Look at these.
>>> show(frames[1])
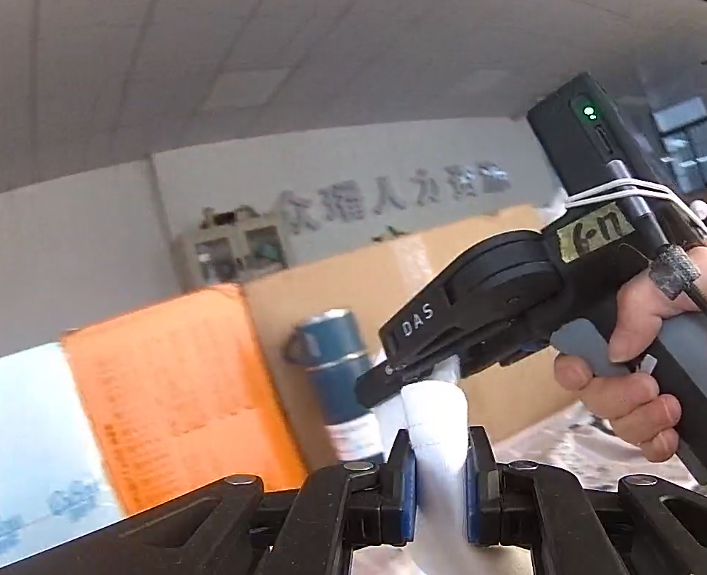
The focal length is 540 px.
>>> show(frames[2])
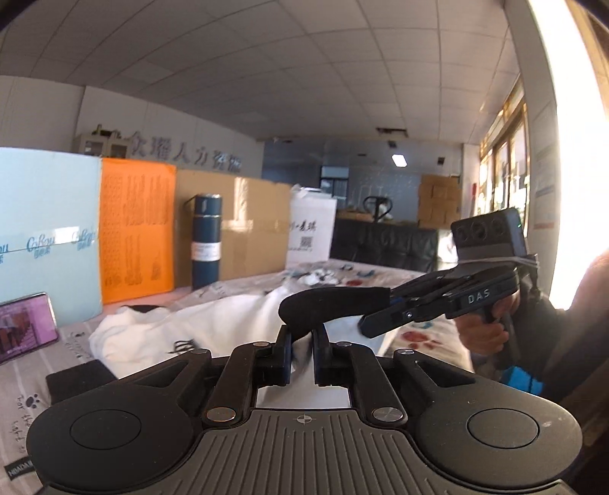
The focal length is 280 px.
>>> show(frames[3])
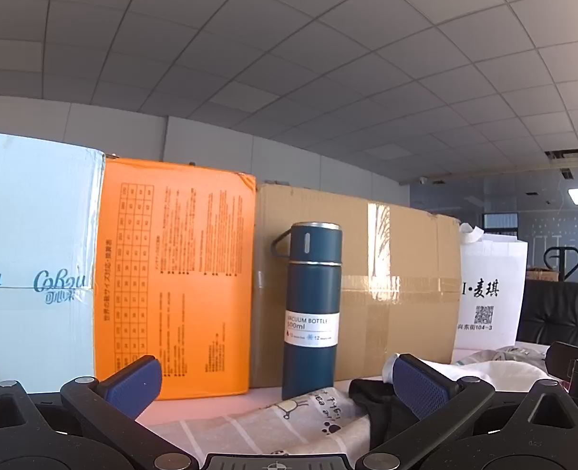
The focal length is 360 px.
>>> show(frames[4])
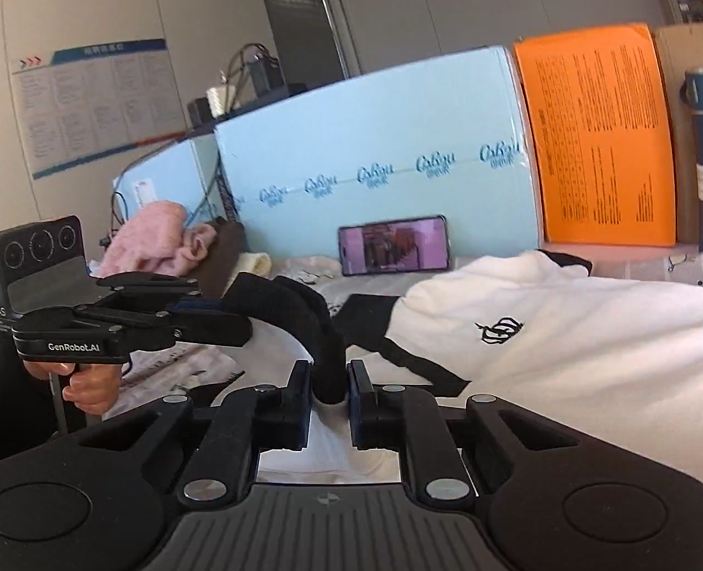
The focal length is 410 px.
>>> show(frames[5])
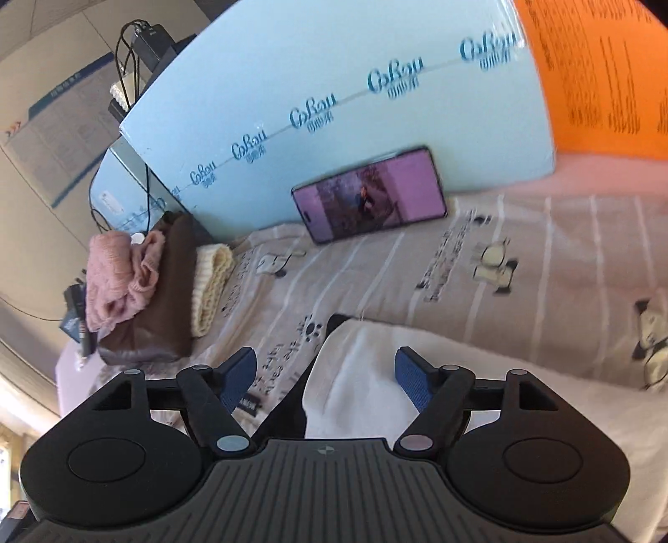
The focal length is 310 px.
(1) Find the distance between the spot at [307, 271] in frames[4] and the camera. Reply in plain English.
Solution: The camera is 0.61m from the spot at [307, 271] in frames[4].
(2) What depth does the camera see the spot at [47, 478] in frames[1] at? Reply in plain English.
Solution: Approximately 0.40m.
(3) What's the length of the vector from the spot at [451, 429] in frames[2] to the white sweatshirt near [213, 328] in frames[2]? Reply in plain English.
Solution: Somewhere around 0.37m.
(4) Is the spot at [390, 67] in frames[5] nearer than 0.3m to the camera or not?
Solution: Yes
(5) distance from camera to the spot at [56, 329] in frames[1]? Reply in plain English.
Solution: Looks like 3.51m.
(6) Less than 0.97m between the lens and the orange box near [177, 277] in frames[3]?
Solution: Yes
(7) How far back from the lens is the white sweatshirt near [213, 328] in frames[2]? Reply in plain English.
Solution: Estimated at 0.38m.
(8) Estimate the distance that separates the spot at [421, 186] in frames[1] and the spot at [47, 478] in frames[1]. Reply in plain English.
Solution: Around 5.01m.
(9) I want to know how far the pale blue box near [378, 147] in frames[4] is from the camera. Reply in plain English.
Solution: Somewhere near 0.53m.
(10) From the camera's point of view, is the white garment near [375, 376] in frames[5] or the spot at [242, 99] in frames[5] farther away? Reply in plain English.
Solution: The spot at [242, 99] in frames[5], I'd say.
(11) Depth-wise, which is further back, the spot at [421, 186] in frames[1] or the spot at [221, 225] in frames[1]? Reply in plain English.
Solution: The spot at [421, 186] in frames[1].
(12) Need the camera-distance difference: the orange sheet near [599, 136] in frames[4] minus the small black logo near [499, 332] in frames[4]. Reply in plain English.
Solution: It's 0.11m deeper.
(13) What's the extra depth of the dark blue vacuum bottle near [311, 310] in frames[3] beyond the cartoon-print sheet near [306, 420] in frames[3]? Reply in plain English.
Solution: That's about 0.08m.
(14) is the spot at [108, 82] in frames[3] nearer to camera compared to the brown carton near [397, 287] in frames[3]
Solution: No
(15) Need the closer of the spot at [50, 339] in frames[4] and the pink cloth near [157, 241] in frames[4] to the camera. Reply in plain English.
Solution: That would be the spot at [50, 339] in frames[4].
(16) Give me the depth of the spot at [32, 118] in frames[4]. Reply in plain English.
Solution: Around 1.70m.
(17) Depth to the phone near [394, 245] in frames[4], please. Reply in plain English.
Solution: Its depth is about 0.56m.
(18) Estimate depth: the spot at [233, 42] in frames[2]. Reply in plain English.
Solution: 2.15m, roughly.
